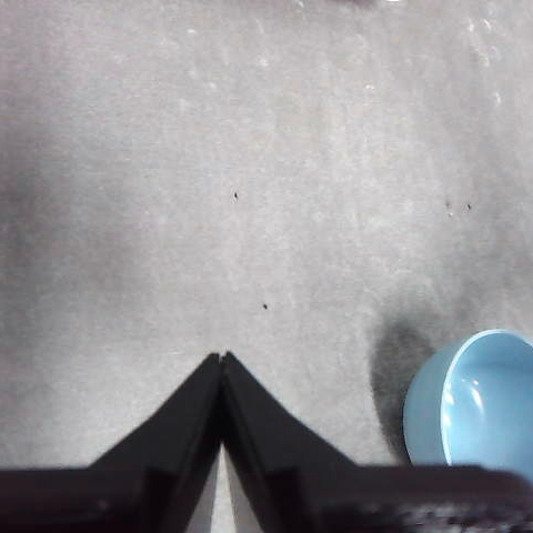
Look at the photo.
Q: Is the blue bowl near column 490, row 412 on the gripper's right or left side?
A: right
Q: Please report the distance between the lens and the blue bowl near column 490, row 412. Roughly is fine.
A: approximately 14 inches
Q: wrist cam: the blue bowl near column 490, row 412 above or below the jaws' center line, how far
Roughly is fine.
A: 6 inches down
